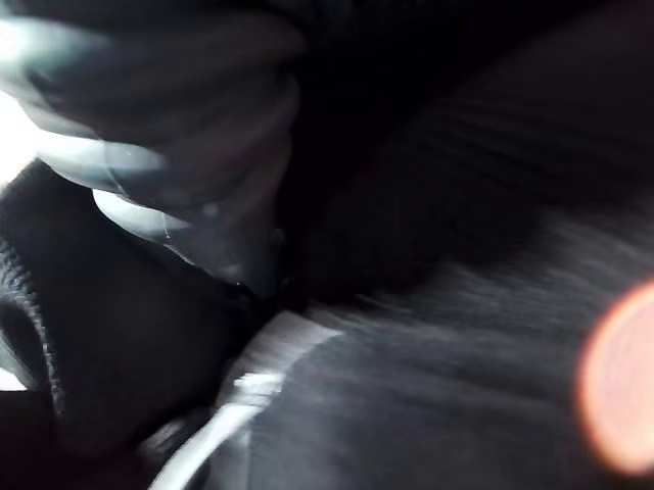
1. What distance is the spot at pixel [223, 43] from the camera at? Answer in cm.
5.0 cm.
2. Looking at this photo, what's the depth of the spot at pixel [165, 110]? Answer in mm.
54 mm.
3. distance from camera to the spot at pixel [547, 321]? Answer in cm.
7.8 cm.
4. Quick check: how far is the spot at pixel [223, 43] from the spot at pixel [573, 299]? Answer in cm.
9.2 cm.
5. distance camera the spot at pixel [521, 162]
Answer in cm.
7.7 cm.
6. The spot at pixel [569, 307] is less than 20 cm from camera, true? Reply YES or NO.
YES.
